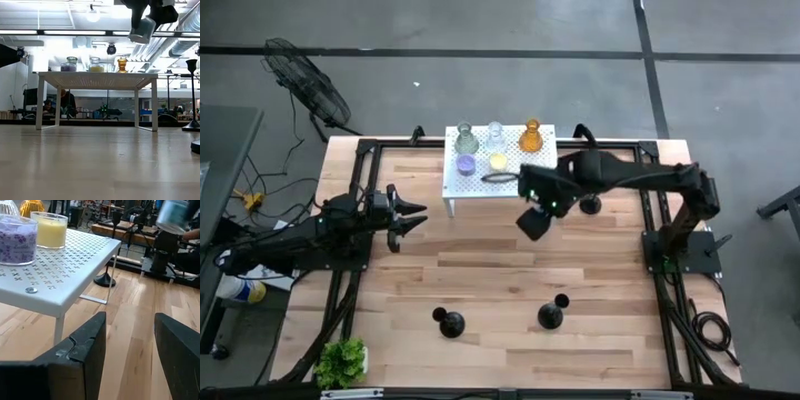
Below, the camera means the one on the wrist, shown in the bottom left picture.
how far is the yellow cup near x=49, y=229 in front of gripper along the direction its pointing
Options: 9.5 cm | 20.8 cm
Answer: 20.8 cm
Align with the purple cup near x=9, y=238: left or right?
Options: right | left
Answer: left
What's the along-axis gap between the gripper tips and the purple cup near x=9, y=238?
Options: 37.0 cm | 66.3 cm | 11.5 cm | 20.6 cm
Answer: 11.5 cm
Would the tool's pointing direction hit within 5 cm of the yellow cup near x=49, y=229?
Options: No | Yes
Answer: No
